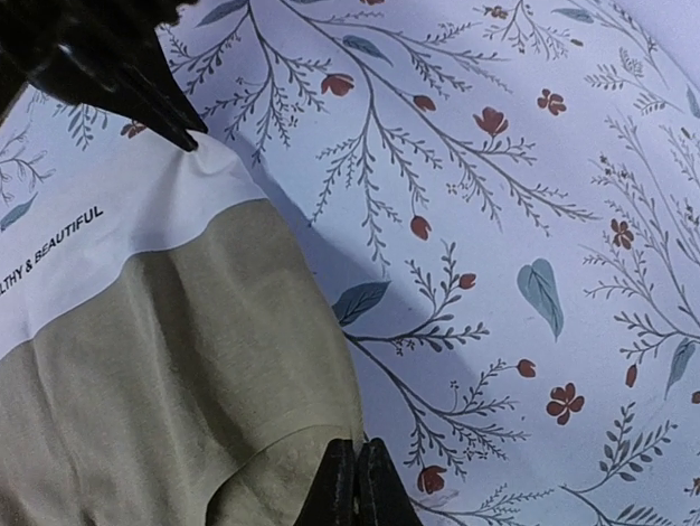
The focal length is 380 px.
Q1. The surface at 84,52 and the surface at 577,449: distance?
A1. It comes to 237 millimetres.

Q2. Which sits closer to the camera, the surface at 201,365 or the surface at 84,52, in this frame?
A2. The surface at 84,52 is in front.

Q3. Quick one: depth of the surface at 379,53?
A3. Approximately 171 millimetres.

